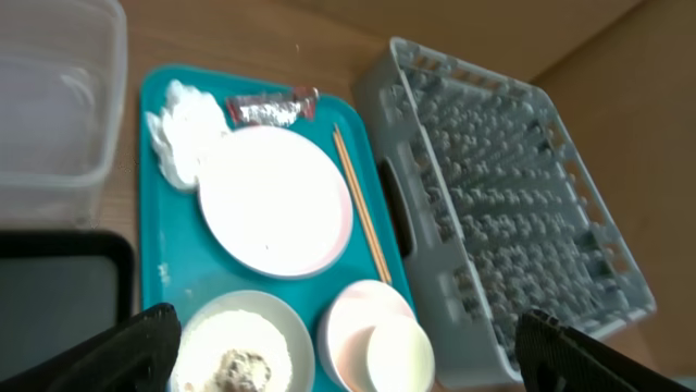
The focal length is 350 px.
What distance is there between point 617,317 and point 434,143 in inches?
16.59

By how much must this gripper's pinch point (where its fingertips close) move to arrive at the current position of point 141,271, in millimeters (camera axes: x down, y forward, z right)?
(32, 217, -183)

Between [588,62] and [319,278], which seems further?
[588,62]

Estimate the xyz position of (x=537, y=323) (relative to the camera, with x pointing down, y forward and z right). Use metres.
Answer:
(0.031, 0.086, 0.046)

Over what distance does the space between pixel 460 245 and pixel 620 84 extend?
735 millimetres

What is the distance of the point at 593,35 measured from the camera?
84.9 cm

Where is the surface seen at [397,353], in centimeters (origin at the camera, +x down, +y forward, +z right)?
(15.0, 34.0, 4.7)

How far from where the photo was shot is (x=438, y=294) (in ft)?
1.48

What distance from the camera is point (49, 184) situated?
0.23m

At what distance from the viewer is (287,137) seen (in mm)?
452

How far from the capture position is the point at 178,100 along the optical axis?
37.3 cm

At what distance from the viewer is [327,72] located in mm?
586

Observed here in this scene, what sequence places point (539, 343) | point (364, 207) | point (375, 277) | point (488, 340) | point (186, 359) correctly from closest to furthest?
point (539, 343), point (186, 359), point (488, 340), point (375, 277), point (364, 207)

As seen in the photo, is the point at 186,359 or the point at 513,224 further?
the point at 513,224

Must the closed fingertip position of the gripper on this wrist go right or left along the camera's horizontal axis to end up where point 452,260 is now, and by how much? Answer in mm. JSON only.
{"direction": "right", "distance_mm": 129}

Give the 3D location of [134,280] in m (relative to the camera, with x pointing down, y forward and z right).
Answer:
(0.073, 0.307, -0.188)

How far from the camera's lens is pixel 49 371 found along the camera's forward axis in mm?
59

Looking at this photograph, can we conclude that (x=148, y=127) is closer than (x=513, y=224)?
Yes

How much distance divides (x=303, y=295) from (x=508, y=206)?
0.47 m

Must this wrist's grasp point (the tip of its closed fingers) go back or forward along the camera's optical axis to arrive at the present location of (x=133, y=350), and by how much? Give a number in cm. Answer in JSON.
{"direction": "back", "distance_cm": 2.0}

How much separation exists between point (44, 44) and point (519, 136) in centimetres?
80.7

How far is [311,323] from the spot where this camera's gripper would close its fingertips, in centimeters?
31.3

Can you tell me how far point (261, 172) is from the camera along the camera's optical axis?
427 mm

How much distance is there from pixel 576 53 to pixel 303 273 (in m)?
0.95

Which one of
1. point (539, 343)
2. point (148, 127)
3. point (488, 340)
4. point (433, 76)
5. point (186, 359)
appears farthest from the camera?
point (433, 76)

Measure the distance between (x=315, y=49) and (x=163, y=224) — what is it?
0.39 m

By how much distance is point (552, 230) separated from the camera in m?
0.71
